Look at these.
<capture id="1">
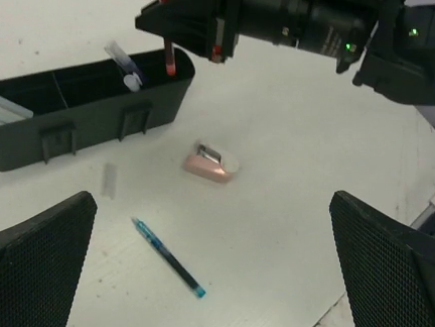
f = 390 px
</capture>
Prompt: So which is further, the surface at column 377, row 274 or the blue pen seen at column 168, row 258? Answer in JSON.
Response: {"result": "blue pen seen at column 168, row 258"}

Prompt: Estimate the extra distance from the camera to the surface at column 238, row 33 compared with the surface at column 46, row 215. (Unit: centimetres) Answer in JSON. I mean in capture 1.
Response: {"result_cm": 21.3}

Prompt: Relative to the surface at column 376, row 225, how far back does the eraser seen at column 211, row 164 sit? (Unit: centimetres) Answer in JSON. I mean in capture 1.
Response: {"result_cm": 39.4}

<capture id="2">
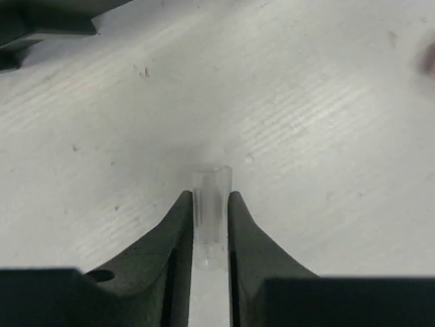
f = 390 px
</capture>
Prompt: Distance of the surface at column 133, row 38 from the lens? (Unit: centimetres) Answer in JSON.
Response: {"result_cm": 15.2}

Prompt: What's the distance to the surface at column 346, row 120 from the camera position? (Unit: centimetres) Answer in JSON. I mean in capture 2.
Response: {"result_cm": 16.6}

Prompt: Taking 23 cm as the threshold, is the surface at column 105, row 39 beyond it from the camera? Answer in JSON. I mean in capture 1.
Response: {"result": true}

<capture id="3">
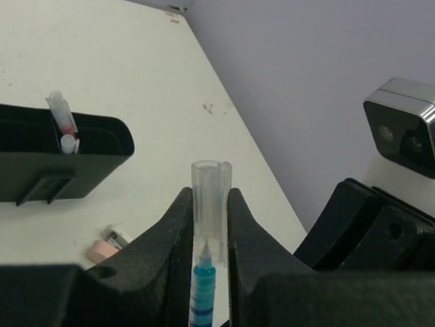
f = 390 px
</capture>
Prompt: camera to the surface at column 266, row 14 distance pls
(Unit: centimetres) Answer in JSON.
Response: {"result_cm": 83.1}

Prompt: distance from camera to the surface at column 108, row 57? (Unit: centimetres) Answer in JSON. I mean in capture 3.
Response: {"result_cm": 64.1}

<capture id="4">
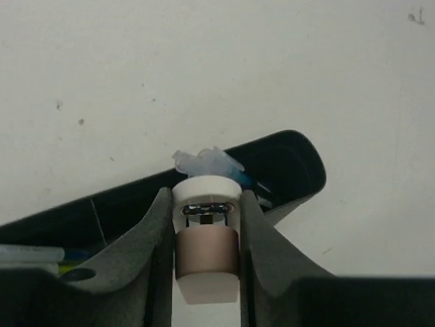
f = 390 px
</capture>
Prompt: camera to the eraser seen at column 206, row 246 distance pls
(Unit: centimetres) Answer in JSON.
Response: {"result_cm": 12.1}

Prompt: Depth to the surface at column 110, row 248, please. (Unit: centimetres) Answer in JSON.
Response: {"result_cm": 9.4}

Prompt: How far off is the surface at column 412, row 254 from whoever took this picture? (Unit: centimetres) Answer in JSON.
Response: {"result_cm": 36.7}

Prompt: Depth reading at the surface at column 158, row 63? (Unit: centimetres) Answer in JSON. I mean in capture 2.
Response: {"result_cm": 15.5}

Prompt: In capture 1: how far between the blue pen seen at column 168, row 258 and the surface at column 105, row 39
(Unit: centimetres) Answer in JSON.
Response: {"result_cm": 32.6}

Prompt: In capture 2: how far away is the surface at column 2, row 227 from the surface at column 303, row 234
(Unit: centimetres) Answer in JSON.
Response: {"result_cm": 13.3}

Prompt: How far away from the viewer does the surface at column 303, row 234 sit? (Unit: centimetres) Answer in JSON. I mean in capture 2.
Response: {"result_cm": 18.1}

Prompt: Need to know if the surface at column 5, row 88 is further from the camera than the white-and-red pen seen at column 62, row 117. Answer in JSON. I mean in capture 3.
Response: {"result": true}

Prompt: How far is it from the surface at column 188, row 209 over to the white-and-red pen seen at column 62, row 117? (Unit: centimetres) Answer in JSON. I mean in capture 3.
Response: {"result_cm": 27.8}

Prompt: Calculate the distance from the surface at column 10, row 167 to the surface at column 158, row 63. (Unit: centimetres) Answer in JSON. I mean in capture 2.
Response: {"result_cm": 7.5}

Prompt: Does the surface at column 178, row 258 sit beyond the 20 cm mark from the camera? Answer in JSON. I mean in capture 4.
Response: {"result": false}

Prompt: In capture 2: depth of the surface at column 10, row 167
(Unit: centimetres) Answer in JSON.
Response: {"result_cm": 16.5}

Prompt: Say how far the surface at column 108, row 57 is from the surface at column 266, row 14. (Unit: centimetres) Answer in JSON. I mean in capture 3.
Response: {"result_cm": 37.0}

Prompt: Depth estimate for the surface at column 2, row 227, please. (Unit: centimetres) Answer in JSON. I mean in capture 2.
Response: {"result_cm": 17.2}

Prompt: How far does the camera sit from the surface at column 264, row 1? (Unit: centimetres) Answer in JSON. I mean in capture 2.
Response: {"result_cm": 15.0}

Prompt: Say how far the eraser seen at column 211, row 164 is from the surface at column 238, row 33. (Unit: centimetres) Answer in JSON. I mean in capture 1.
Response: {"result_cm": 20.6}

